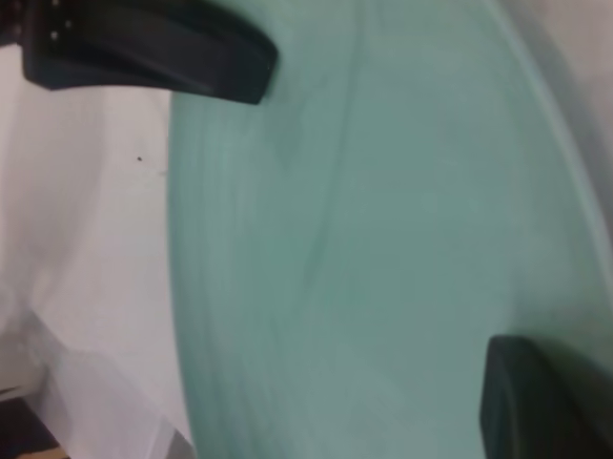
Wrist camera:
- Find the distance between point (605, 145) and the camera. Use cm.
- That's 22.6cm.
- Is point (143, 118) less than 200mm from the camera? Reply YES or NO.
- NO
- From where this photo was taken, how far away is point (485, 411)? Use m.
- 0.127m or so.
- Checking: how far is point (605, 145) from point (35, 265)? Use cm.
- Around 40.3cm.
